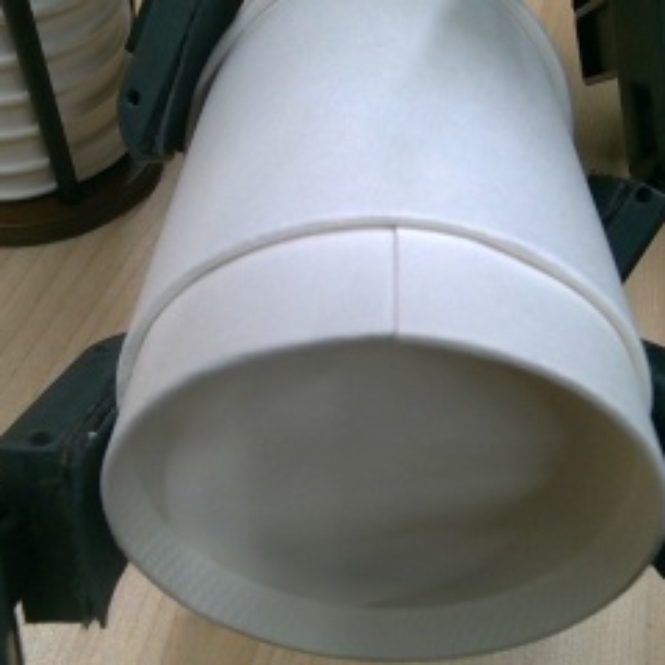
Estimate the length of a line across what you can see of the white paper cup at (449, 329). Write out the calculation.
True size: about 5.8 cm
Edges: (131, 329), (633, 329)
Size in pixels = 633 - 131 = 502 px
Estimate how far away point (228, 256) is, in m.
0.066
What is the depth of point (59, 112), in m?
0.176
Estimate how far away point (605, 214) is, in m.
0.113
